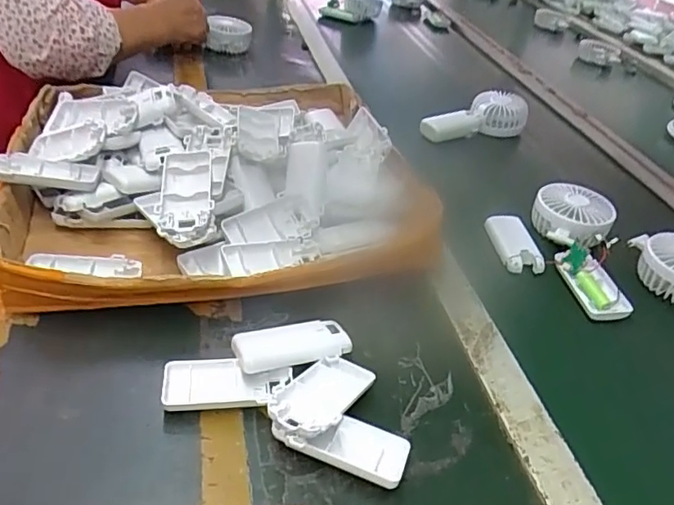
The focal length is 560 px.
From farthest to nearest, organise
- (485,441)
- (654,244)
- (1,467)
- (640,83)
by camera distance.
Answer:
(640,83) → (654,244) → (485,441) → (1,467)

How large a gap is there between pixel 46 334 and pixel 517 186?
69.5 centimetres

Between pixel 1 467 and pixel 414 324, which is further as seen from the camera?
pixel 414 324

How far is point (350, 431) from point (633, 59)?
46.48 inches

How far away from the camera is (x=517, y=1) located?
164.2 cm

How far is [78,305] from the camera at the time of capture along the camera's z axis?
458 millimetres

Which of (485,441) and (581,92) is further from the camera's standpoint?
(581,92)

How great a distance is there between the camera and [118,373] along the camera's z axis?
1.452 feet

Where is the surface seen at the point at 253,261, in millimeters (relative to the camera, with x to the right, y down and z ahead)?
(-78, 8, 519)

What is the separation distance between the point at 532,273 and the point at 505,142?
336mm

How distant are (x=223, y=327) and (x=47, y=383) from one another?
0.139 metres

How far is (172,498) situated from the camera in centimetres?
36.2

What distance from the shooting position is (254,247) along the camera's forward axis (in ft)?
1.688

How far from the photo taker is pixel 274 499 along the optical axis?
0.370m

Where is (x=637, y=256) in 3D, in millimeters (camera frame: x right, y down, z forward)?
(332, 4, 620)

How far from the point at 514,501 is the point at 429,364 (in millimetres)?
126

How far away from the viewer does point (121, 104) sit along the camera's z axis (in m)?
0.584

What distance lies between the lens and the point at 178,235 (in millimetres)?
494

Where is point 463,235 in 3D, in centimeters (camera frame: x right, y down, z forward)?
(20.5, -2.7, 91.2)

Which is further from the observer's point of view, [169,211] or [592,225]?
[592,225]

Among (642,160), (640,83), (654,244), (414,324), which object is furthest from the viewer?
(640,83)

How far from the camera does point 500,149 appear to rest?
0.877m

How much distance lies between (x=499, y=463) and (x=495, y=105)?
593mm
